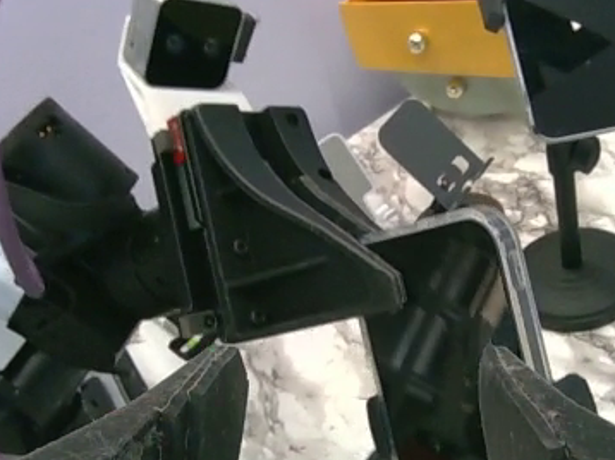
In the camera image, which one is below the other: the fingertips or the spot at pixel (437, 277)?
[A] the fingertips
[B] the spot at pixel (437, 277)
[A] the fingertips
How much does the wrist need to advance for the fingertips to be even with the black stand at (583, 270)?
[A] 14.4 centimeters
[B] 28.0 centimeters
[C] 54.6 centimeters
[B] 28.0 centimeters
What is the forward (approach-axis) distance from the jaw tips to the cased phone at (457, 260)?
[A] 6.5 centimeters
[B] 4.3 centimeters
[A] 6.5 centimeters
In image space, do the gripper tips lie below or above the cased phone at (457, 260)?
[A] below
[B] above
[A] below
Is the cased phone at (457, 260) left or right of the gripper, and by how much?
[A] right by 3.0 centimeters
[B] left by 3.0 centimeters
[A] right by 3.0 centimeters
